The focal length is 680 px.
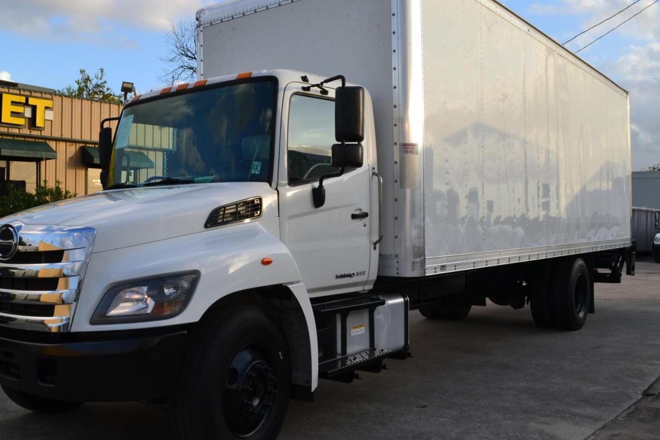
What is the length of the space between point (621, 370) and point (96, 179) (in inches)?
686

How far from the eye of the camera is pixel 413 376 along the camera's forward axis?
279 inches

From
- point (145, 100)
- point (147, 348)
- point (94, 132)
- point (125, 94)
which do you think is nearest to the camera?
point (147, 348)

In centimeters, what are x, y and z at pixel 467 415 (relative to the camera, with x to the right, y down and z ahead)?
(114, 162, 565)

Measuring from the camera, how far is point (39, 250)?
12.5 feet

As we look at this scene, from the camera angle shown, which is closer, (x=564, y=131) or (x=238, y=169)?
(x=238, y=169)

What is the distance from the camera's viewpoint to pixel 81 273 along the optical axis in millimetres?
3732

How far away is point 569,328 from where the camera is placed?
997cm

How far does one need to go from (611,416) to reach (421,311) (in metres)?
4.76

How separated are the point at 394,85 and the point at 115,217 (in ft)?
9.01

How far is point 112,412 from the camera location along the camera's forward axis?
5574mm

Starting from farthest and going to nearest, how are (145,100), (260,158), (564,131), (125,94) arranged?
(564,131), (125,94), (145,100), (260,158)

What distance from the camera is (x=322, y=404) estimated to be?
19.6 ft

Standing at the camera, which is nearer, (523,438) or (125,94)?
(523,438)

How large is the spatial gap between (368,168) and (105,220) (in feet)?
7.68

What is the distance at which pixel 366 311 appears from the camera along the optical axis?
5542mm

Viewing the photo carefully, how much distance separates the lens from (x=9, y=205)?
16895 millimetres

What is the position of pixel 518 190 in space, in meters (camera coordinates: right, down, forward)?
(2.12, -0.33, 7.75)

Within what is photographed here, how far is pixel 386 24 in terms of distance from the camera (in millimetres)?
5807

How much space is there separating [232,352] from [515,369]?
4378 mm

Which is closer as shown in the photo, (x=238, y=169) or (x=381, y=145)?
(x=238, y=169)

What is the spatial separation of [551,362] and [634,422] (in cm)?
236

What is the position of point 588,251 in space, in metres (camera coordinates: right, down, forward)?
(3.71, 0.45, 9.96)
